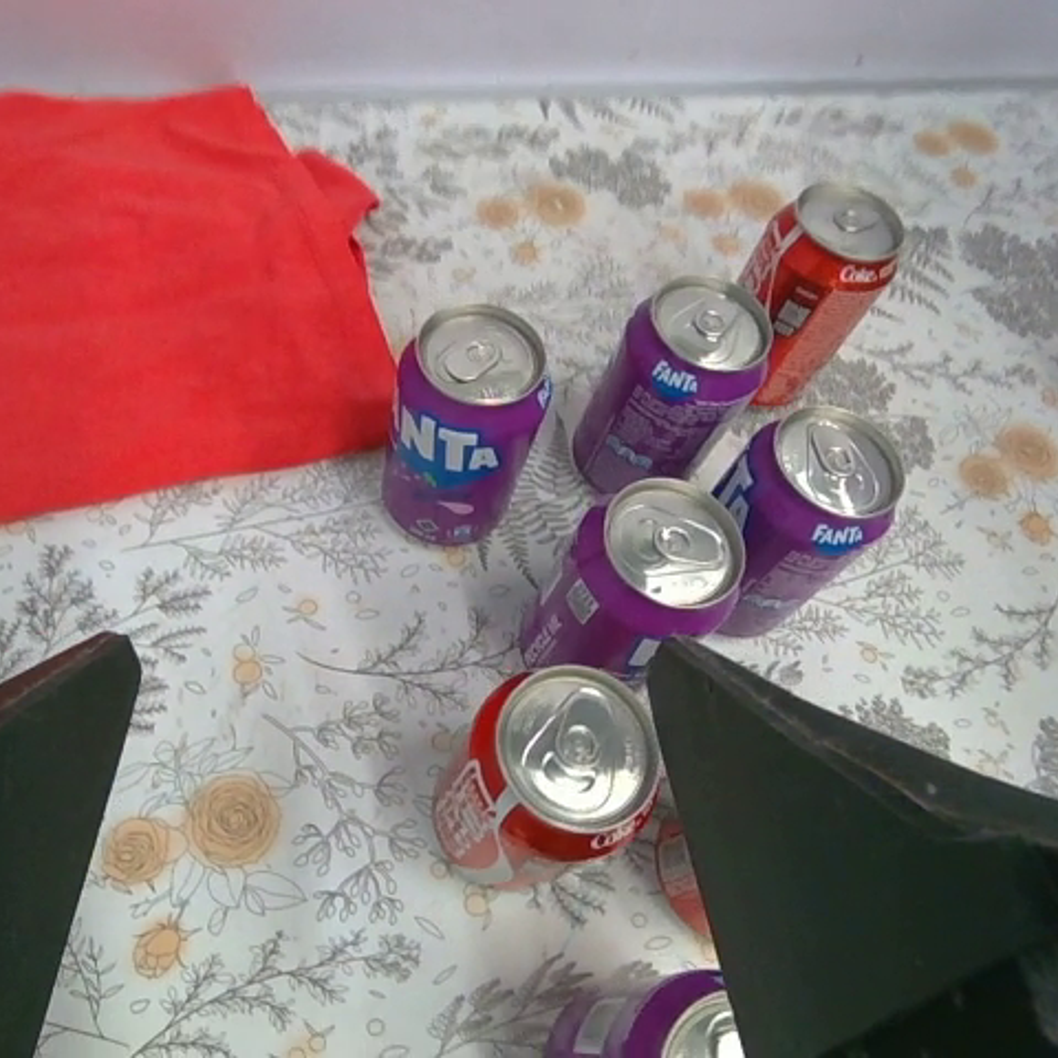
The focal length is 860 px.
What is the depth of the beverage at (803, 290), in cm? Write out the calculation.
Real size ≈ 6.2 cm
Opposite edges: (754, 252), (852, 328)
Size in pixels = √((852 - 754)² + (328 - 252)²) = 124 px
Depth = focal length × real size / size in pixels = 860 × 6.2 / 124 = 43.0 cm
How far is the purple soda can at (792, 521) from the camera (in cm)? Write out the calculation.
Real size ≈ 6.2 cm
Opposite edges: (739, 459), (836, 573)
Size in pixels = √((836 - 739)² + (573 - 459)²) = 150 px
Depth = focal length × real size / size in pixels = 860 × 6.2 / 150 = 35.5 cm
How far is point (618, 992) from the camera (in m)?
0.289
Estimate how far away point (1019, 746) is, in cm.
41.6
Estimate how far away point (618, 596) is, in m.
0.310
